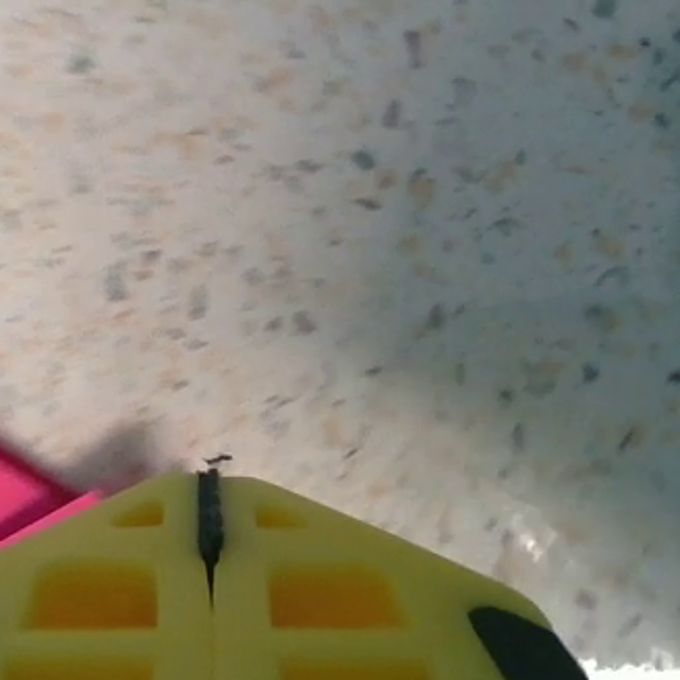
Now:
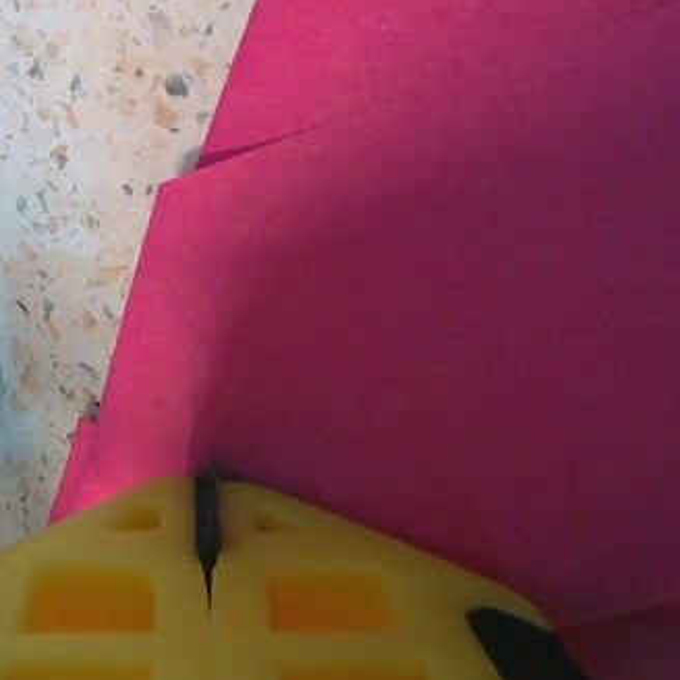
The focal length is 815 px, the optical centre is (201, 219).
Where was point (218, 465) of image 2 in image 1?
moved
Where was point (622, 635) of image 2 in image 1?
out of view
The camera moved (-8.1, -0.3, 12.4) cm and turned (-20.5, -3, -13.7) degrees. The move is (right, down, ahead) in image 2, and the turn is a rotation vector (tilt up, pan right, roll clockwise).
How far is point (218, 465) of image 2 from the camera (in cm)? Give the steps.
Same point in image 1: it moved, so can't triangulate
Depth ~ 9.0 cm
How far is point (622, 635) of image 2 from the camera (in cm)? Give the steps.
Same point in image 1: out of view, so can't triangulate
Depth ~ 6.4 cm
